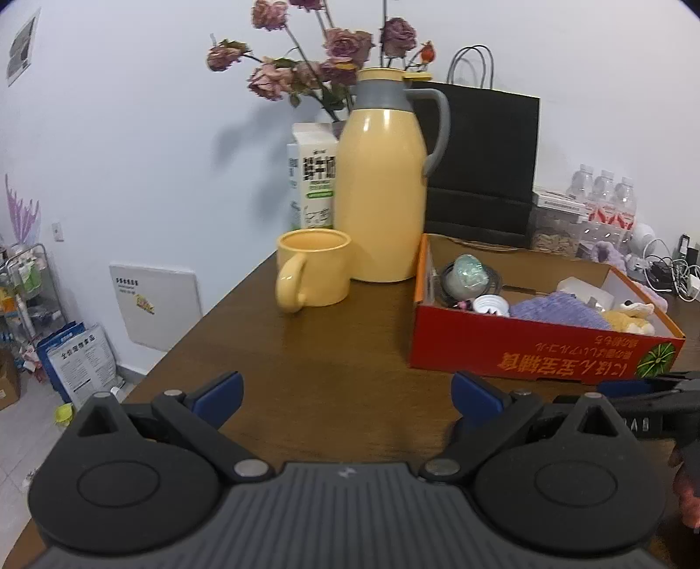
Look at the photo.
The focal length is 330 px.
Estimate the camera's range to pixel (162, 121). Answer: ~69.9 centimetres
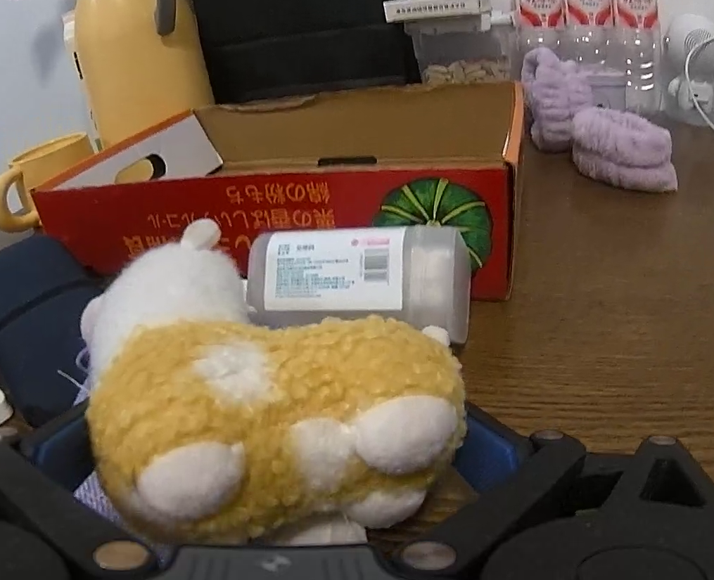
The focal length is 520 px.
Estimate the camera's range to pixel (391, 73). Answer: ~54.9 centimetres
